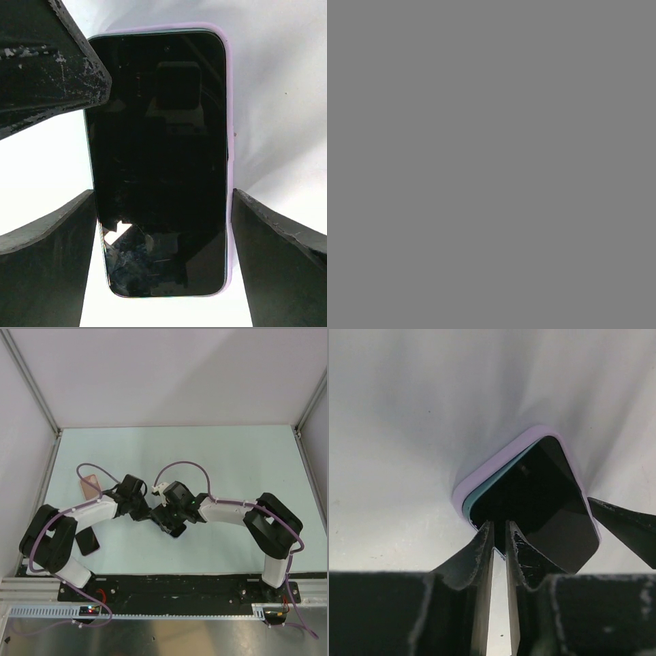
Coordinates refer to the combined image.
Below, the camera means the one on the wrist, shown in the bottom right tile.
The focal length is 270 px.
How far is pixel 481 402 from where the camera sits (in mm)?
133

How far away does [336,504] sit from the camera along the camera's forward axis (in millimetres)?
128

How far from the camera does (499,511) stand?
0.163 metres

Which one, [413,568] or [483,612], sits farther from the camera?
[413,568]

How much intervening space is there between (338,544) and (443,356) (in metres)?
0.106

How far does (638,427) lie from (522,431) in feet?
0.333

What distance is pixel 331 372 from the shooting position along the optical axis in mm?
102

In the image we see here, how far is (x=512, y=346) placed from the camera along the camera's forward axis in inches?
4.94

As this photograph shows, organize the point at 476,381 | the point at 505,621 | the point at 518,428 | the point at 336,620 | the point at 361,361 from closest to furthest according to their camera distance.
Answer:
the point at 336,620
the point at 361,361
the point at 476,381
the point at 518,428
the point at 505,621

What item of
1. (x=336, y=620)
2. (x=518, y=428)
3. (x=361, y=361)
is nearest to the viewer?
(x=336, y=620)

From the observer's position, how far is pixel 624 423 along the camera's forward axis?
0.185 meters

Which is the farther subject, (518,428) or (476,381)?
(518,428)

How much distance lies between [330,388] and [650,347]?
0.178 metres

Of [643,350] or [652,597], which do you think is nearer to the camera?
[652,597]

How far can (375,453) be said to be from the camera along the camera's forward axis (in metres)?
0.124

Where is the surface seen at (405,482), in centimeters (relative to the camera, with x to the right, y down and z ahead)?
(-4.4, -0.5, 13.7)

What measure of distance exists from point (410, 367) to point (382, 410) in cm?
2.2

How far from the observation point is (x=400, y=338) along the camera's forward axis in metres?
0.106

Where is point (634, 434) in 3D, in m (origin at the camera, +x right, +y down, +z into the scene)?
(0.107, -0.044, 0.196)

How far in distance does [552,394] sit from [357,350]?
9.7 cm

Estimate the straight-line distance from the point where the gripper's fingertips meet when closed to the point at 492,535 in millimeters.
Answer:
20

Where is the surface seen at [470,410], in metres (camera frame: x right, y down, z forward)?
(-0.011, -0.041, 0.133)

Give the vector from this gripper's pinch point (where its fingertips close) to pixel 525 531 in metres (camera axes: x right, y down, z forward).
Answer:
(0.019, 0.009, 0.033)

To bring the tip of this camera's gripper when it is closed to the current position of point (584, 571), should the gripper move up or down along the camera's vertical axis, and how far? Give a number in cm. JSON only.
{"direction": "down", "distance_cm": 6.3}

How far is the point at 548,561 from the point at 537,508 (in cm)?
9.1

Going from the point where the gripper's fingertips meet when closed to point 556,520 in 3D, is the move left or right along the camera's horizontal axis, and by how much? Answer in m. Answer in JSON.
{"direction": "right", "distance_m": 0.044}

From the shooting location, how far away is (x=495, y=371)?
128 millimetres
